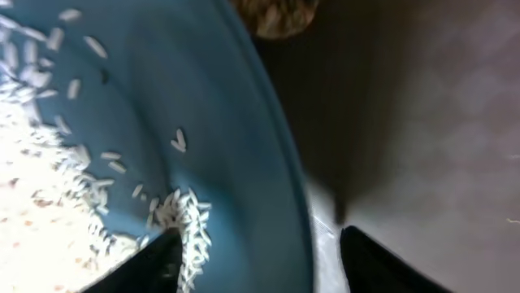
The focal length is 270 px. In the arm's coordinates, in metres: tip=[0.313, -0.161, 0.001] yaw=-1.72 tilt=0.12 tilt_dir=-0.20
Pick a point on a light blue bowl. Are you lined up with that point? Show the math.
Light blue bowl: at (188, 84)
Going straight down, the gripper lands at: (259, 239)
Error right in the picture ~ -0.021 m
Error up in the picture ~ 0.054 m
Picture right, in the arm's axes = (cos(yaw), sin(yaw)) = (cos(-1.72), sin(-1.72)) = (-0.149, -0.989)
Picture up, in the arm's axes = (-sin(yaw), cos(yaw)) = (0.989, -0.149)
Move = error right * picture right + error up * picture up = -0.021 * (-0.149, -0.989) + 0.054 * (0.989, -0.149) = (0.057, 0.013) m
Target = tip + move = (0.313, -0.161) + (0.057, 0.013) = (0.370, -0.148) m
Distance to move = sqrt(0.057**2 + 0.013**2) = 0.058 m
Lined up (within 0.02 m)? 0.058 >= 0.02, so no
